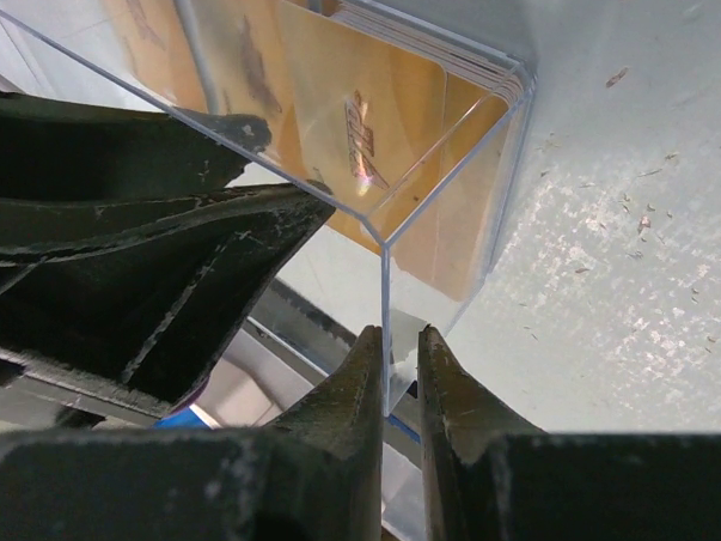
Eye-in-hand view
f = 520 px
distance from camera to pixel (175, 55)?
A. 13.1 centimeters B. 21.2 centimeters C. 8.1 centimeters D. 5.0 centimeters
B. 21.2 centimeters
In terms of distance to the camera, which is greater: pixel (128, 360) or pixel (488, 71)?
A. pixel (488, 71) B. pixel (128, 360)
B. pixel (128, 360)
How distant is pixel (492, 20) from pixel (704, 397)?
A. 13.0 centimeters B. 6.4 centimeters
A. 13.0 centimeters
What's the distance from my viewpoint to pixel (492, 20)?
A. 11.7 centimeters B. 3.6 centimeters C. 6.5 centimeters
A. 11.7 centimeters
